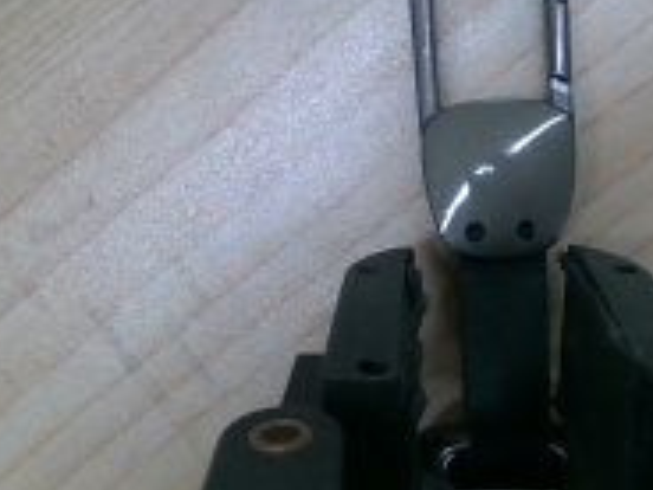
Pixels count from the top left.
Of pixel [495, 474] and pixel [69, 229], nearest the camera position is pixel [495, 474].
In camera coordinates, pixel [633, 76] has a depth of 105 millimetres.
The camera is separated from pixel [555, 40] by 103 millimetres.
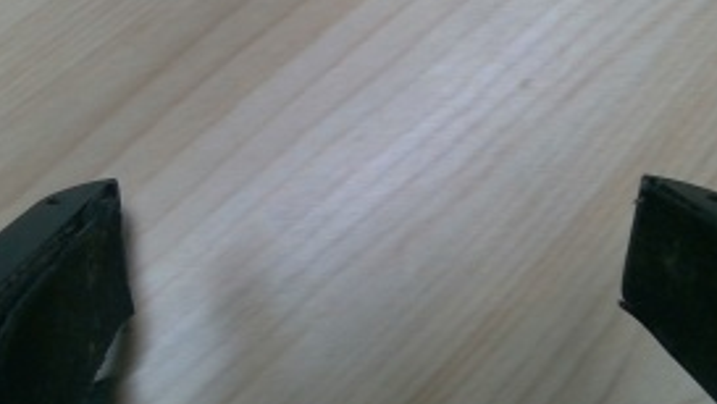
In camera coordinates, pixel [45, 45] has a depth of 147 millimetres.
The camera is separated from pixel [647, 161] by 139 millimetres.
